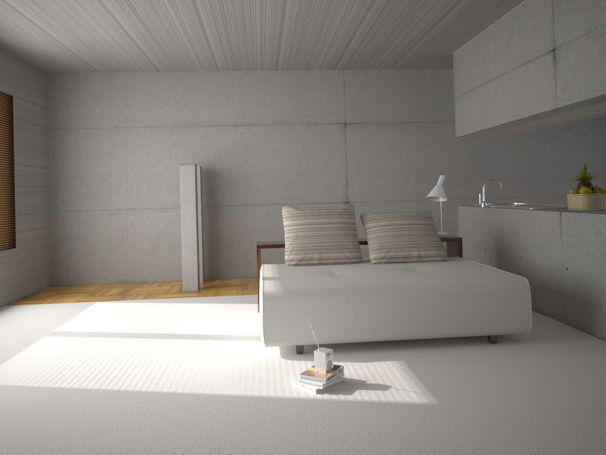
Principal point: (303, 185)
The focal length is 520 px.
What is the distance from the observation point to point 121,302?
20.7 ft

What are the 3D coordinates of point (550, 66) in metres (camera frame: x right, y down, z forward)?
(2.31, -1.11, 4.89)

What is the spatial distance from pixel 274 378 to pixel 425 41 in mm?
4778

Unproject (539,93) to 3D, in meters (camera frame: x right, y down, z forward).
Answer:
(2.30, -0.89, 5.10)

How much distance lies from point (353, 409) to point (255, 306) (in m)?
2.96

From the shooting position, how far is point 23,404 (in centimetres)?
322

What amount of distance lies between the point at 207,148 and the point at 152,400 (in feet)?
16.7

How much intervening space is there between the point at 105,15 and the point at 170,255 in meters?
3.72

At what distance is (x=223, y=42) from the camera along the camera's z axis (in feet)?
21.2

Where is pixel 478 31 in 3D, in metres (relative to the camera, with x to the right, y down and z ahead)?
(2.11, -1.86, 6.31)

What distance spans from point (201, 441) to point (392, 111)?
20.7 ft

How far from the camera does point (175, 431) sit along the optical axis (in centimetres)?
280

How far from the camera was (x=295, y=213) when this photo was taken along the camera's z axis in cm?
555

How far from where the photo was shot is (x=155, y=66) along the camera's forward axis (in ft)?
24.7

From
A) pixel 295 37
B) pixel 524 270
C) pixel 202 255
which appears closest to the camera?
pixel 524 270

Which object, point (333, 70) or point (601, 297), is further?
point (333, 70)

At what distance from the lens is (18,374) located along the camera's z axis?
3784mm

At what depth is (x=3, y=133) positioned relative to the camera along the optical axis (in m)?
6.86

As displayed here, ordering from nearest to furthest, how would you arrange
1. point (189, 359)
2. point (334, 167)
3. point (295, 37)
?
point (189, 359), point (295, 37), point (334, 167)

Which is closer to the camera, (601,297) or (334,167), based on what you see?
(601,297)

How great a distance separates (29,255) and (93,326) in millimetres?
2495

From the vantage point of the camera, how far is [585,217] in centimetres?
442
